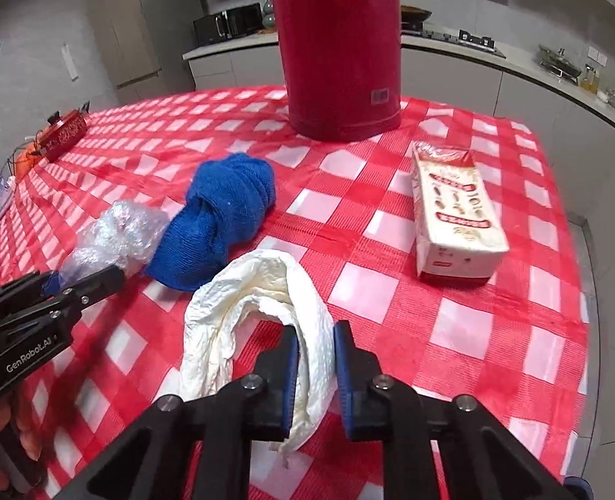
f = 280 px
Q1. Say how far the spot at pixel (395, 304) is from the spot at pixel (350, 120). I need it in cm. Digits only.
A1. 18.3

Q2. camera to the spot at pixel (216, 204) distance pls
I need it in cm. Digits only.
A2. 15.4

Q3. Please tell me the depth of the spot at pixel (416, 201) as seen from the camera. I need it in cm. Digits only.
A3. 18.3

